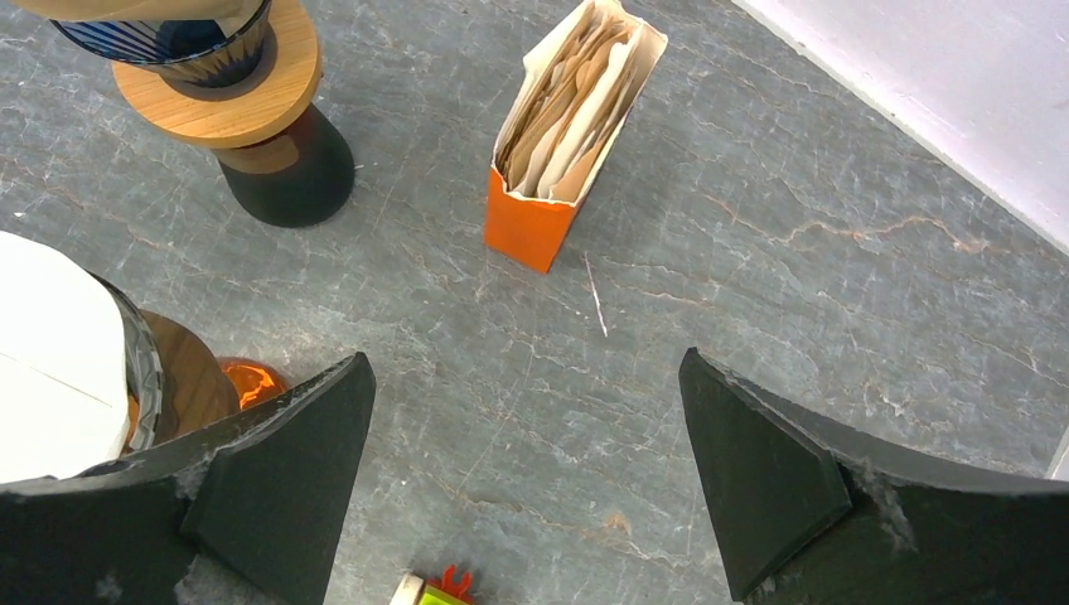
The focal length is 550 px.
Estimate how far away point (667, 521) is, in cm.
39.0
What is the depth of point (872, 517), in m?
0.066
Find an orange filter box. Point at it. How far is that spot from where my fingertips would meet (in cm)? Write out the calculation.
Where the fingertips would meet: at (526, 365), depth ~ 15.0 cm
Orange filter box: at (591, 62), depth ~ 32.3 cm
Ahead = object depth - fingertip depth = 32.3 - 15.0 = 17.3 cm
Right of the fingertips ~ 3.7 cm
Down from the fingertips ~ -16.0 cm
Distance = sqrt(ahead**2 + right**2 + down**2) = sqrt(17.3**2 + 3.7**2 + (-16.0)**2) = 23.9 cm
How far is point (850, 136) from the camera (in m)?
0.486
